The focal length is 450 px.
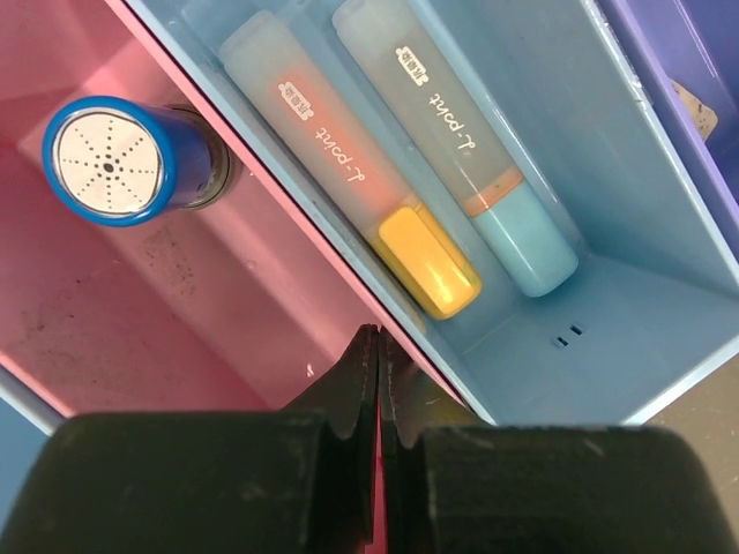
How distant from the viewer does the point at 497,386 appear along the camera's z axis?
0.500ft

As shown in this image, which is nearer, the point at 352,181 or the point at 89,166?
the point at 89,166

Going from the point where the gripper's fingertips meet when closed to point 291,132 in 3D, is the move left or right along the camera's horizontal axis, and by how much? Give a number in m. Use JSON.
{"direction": "left", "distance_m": 0.026}

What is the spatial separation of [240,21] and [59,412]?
0.122 m

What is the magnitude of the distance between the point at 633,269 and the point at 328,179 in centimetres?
10.4

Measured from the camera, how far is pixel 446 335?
17.7 centimetres

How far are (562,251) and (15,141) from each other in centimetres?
18.9

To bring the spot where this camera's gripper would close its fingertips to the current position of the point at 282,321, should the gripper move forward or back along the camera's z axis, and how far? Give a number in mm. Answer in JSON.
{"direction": "forward", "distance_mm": 24}

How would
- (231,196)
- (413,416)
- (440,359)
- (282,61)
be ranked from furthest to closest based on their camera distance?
1. (231,196)
2. (282,61)
3. (440,359)
4. (413,416)

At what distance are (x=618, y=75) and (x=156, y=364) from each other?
0.151 metres

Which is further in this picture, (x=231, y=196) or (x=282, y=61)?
(x=231, y=196)

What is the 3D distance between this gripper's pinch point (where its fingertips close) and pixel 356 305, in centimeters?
2.7

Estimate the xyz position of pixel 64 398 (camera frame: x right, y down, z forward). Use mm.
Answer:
(-76, 29, 108)

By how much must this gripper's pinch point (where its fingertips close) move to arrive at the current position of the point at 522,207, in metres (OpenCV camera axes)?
(0.050, -0.043, 0.006)

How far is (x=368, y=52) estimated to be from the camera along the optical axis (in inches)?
5.62

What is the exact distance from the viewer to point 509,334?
0.168m

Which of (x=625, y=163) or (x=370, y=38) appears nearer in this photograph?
(x=625, y=163)

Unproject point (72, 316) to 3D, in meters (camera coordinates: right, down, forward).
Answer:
(-0.086, 0.011, 0.126)

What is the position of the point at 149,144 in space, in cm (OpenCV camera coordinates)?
(-4.8, -2.8, 9.5)

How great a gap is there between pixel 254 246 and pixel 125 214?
6.8 cm

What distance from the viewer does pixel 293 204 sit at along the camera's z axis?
0.090m

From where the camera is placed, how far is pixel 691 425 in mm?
209

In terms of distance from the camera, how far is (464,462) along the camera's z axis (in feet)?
0.102

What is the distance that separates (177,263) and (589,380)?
14.3 cm

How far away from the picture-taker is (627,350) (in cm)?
12.7

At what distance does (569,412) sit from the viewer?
0.125 m

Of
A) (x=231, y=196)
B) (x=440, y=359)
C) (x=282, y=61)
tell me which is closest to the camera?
(x=440, y=359)
